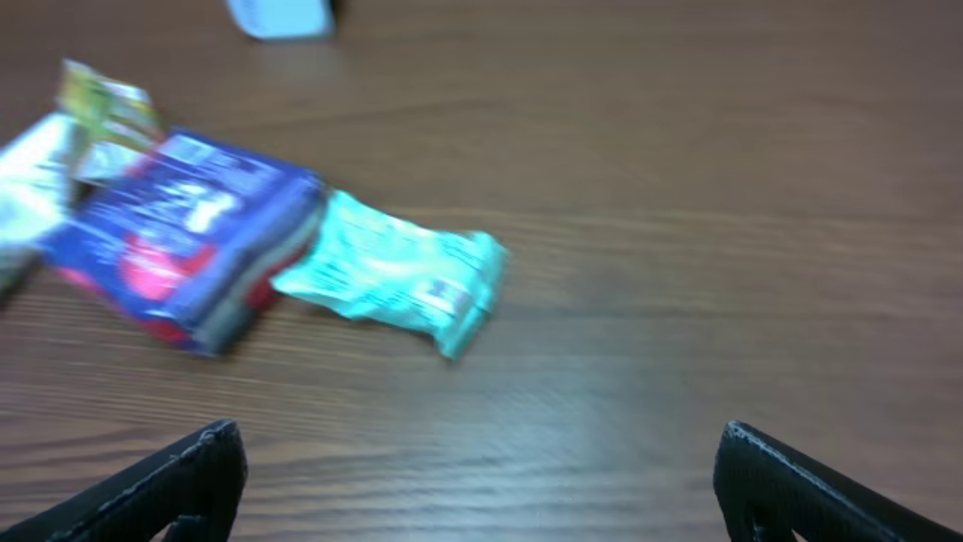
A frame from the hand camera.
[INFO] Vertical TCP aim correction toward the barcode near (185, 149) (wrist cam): up
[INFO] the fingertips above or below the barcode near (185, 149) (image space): below
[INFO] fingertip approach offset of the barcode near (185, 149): 0.249 m
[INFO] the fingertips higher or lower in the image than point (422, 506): higher
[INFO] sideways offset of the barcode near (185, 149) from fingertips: left: 0.193 m
